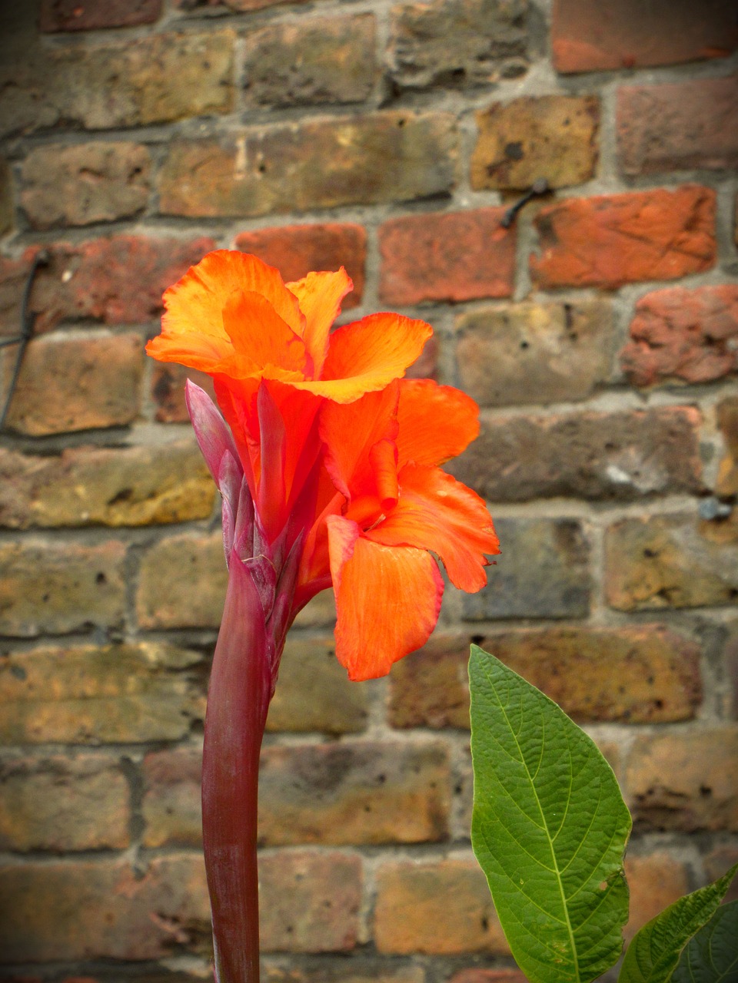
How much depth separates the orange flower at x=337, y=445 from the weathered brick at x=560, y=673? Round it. 53 cm.
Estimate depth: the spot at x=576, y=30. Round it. 101 cm.
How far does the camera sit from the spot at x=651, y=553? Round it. 98 cm.
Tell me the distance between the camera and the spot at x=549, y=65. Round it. 102 cm.
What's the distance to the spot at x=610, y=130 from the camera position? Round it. 100 cm.
